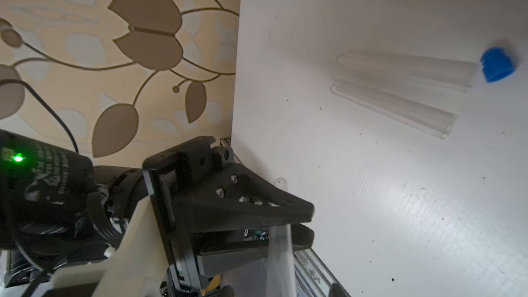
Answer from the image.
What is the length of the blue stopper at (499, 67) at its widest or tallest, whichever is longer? Approximately 2.3 cm
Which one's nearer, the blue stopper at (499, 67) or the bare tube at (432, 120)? The blue stopper
